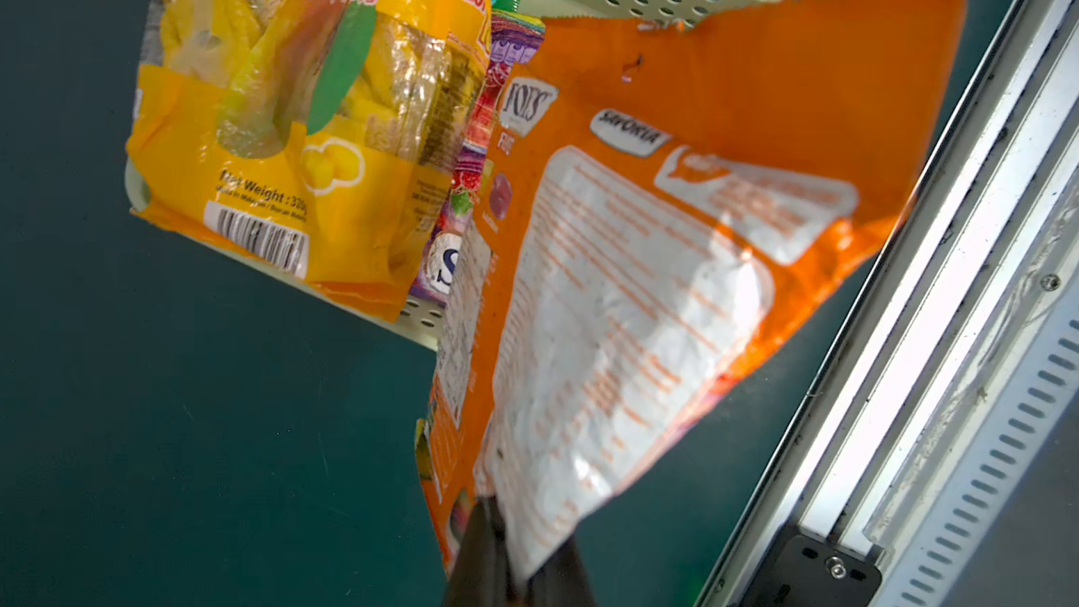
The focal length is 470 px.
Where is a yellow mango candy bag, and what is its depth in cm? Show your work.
Position in the image: (312, 69)
Edges: (148, 15), (468, 113)
Size in pixels = √((468 − 148)² + (113 − 15)²) = 335 px
Actual size ≈ 14.1 cm
Depth = focal length × actual size ÷ size in pixels = 470 × 14.1 ÷ 335 = 19.8 cm
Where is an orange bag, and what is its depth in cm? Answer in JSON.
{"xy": [706, 163], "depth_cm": 6.8}
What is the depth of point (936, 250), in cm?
29.9
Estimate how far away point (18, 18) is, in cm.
32.2
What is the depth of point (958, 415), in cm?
30.3
